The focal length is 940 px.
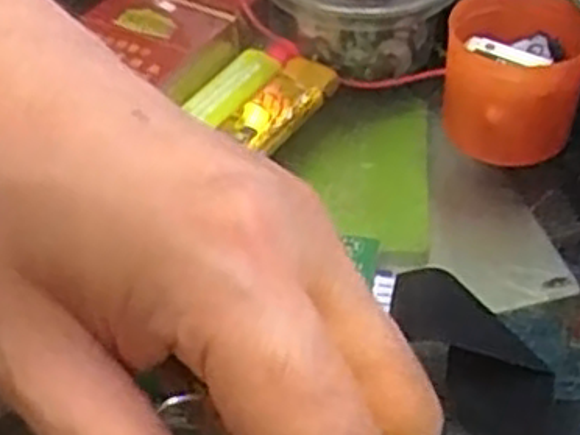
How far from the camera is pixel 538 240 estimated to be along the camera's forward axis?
14.55 inches

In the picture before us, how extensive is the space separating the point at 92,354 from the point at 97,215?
30 mm

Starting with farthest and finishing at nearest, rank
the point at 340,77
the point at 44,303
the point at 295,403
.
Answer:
the point at 340,77
the point at 44,303
the point at 295,403

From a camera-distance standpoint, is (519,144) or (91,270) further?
(519,144)

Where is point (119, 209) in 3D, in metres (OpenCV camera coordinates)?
(-0.031, -0.001, 0.173)

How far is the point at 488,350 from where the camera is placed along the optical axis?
26.0 cm

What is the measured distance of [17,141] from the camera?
189mm

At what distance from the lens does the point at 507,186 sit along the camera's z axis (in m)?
0.38

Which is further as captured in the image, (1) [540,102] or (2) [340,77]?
(2) [340,77]

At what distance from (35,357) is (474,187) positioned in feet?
0.80

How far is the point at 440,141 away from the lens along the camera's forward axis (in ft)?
1.29

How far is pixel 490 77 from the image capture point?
333mm

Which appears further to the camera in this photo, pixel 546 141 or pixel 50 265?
pixel 546 141

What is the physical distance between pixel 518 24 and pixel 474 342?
0.15 metres

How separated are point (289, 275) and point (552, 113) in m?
0.19

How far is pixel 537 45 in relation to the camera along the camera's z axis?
357mm

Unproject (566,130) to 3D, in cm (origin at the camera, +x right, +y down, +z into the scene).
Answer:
(10.7, -3.4, 35.8)

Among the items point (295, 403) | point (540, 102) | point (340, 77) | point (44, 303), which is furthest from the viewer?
point (340, 77)

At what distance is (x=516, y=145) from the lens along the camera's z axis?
0.35m

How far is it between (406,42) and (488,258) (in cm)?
9.6

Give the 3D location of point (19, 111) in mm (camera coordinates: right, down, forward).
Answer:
(-53, -21, 194)

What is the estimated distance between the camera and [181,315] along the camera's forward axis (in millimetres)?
169
